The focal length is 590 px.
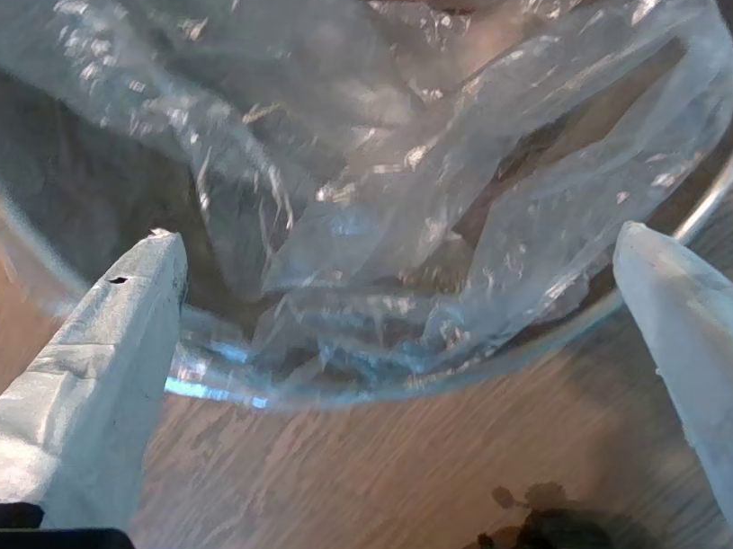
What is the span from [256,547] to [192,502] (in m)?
0.079

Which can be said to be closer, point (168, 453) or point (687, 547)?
point (168, 453)

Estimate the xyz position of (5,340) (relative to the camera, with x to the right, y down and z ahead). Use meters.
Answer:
(-0.302, 0.056, 0.477)

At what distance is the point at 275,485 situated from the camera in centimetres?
53.7

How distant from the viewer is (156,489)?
1.751 feet

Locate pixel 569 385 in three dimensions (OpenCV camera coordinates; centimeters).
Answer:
(17.9, 9.9, 52.1)

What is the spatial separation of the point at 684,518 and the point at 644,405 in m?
0.141

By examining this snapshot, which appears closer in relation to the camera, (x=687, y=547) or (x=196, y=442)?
(x=196, y=442)

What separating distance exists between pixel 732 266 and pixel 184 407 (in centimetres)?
47.9

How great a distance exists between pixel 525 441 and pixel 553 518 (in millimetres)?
88

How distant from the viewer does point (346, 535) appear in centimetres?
56.1

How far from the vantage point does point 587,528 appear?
0.522 m

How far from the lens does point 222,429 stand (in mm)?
514

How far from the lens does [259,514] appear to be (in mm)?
547

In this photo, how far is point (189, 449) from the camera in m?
0.519

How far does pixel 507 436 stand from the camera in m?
0.534

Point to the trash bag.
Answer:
(405,169)
